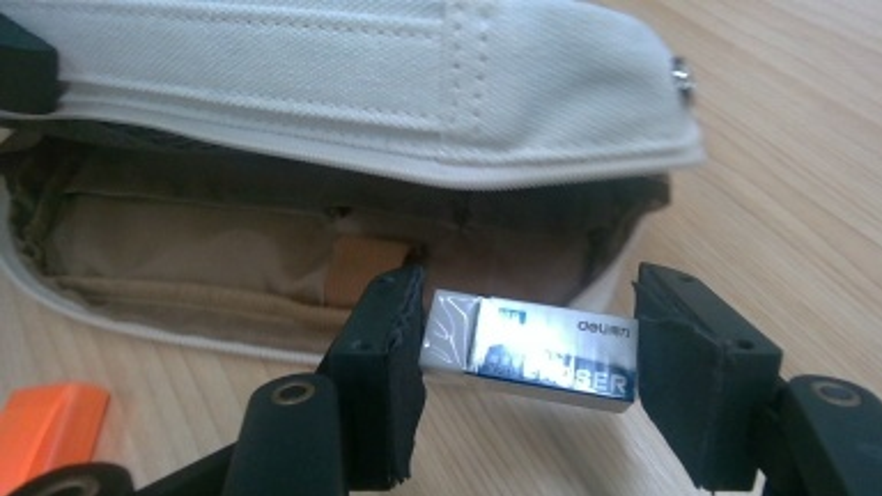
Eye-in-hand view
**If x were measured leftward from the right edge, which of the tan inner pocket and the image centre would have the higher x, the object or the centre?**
The object.

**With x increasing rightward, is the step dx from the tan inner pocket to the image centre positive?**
Yes.

